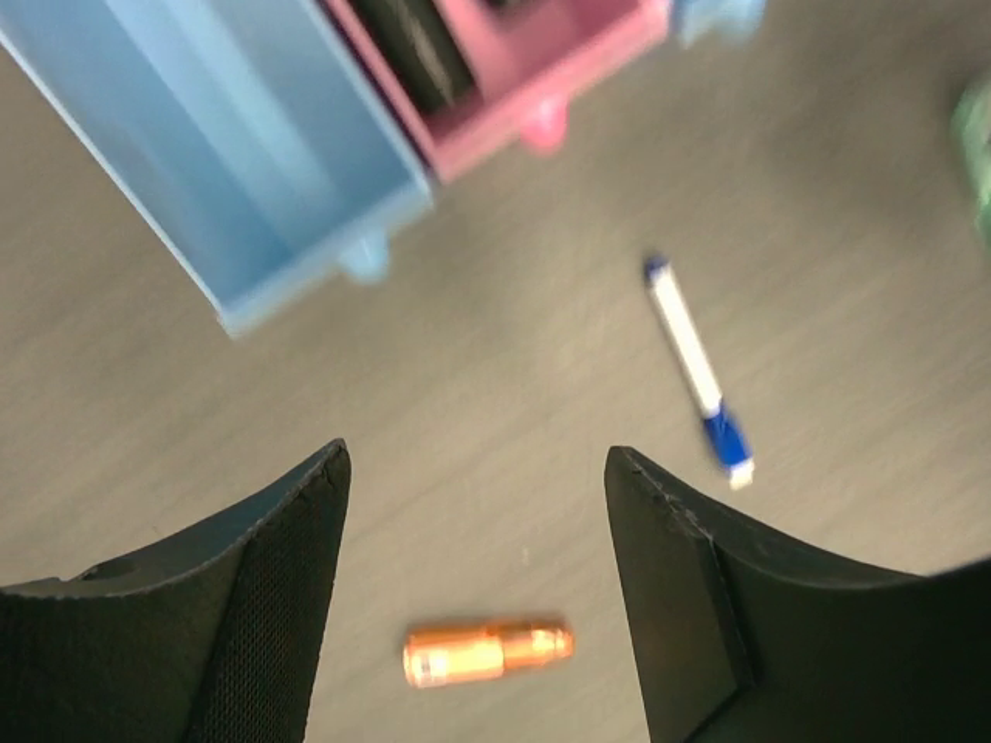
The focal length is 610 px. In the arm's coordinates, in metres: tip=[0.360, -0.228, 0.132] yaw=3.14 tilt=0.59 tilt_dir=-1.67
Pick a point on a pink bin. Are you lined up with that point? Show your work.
Pink bin: pixel (538, 54)
Where the gripper would land: (468, 339)
Error right in the picture ≈ 0.027 m
Error up in the picture ≈ 0.110 m
Picture right, in the arm's axes = (cos(yaw), sin(yaw)) = (cos(3.14), sin(3.14)) = (-1.000, 0.002)
Picture up, in the arm's axes = (-sin(yaw), cos(yaw)) = (-0.002, -1.000)
Move = error right · picture right + error up · picture up = 0.027 · (-1.000, 0.002) + 0.110 · (-0.002, -1.000) = (-0.027, -0.110) m
Target = tip + move = (0.360, -0.228) + (-0.027, -0.110) = (0.333, -0.338) m
Distance to move = √((-0.027)² + (-0.110)²) = 0.113 m
Lined up (within 0.02 m)? 0.113 ≥ 0.02, so no
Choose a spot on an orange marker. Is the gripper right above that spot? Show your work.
Orange marker: pixel (442, 657)
Where the gripper would land: (468, 339)
Error right in the picture ≈ -0.016 m
Error up in the picture ≈ -0.157 m
Picture right, in the arm's axes = (cos(yaw), sin(yaw)) = (cos(3.14), sin(3.14)) = (-1.000, 0.002)
Picture up, in the arm's axes = (-sin(yaw), cos(yaw)) = (-0.002, -1.000)
Move = error right · picture right + error up · picture up = -0.016 · (-1.000, 0.002) + (-0.157) · (-0.002, -1.000) = (0.016, 0.157) m
Target = tip + move = (0.360, -0.228) + (0.016, 0.157) = (0.376, -0.071) m
Distance to move = √(0.016² + 0.157²) = 0.158 m
Lined up (within 0.02 m)? 0.158 ≥ 0.02, so no
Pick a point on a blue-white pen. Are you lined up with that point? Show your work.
Blue-white pen: pixel (723, 434)
Where the gripper would land: (468, 339)
Error right in the picture ≈ 0.115 m
Error up in the picture ≈ -0.045 m
Picture right, in the arm's axes = (cos(yaw), sin(yaw)) = (cos(3.14), sin(3.14)) = (-1.000, 0.002)
Picture up, in the arm's axes = (-sin(yaw), cos(yaw)) = (-0.002, -1.000)
Move = error right · picture right + error up · picture up = 0.115 · (-1.000, 0.002) + (-0.045) · (-0.002, -1.000) = (-0.115, 0.045) m
Target = tip + move = (0.360, -0.228) + (-0.115, 0.045) = (0.245, -0.183) m
Distance to move = √((-0.115)² + 0.045²) = 0.123 m
Lined up (within 0.02 m)? 0.123 ≥ 0.02, so no
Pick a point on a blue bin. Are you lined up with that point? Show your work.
Blue bin: pixel (233, 115)
Where the gripper would land: (468, 339)
Error right in the picture ≈ -0.086 m
Error up in the picture ≈ 0.089 m
Picture right, in the arm's axes = (cos(yaw), sin(yaw)) = (cos(3.14), sin(3.14)) = (-1.000, 0.002)
Picture up, in the arm's axes = (-sin(yaw), cos(yaw)) = (-0.002, -1.000)
Move = error right · picture right + error up · picture up = -0.086 · (-1.000, 0.002) + 0.089 · (-0.002, -1.000) = (0.086, -0.089) m
Target = tip + move = (0.360, -0.228) + (0.086, -0.089) = (0.446, -0.317) m
Distance to move = √(0.086² + (-0.089)²) = 0.124 m
Lined up (within 0.02 m)? 0.124 ≥ 0.02, so no
